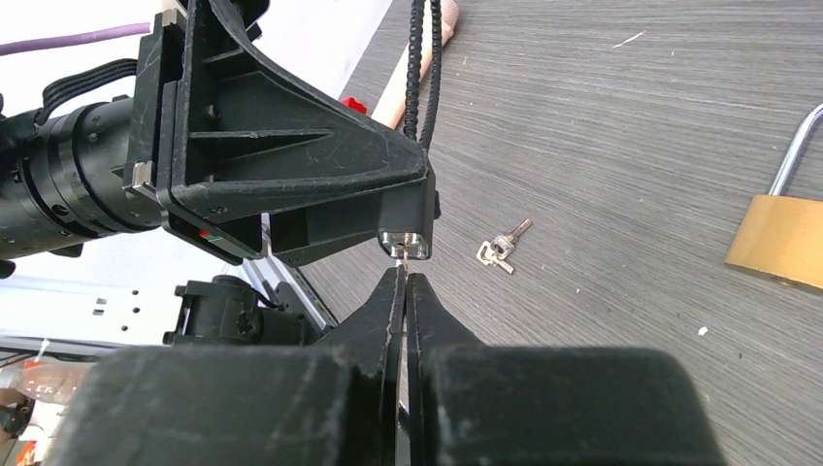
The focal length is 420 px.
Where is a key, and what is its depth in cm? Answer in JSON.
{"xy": [504, 242], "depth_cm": 36.1}
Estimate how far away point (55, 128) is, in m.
0.17
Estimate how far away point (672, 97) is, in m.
0.31
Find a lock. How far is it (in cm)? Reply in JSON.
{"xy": [775, 251], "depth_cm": 22.5}
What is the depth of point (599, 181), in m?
0.33
